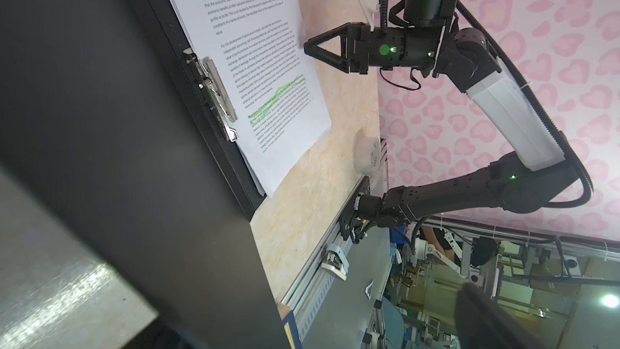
Please give the three-axis offset from the jaws to the metal clip seen at (213,93).

12.6 cm left / 1.6 cm up / 21.4 cm forward

Please tell me the depth of the folder seen at (219,144) as seen from the camera.

29.5 cm

need to line the fingers up with the folder seen at (219,144), which way, left or right?

left

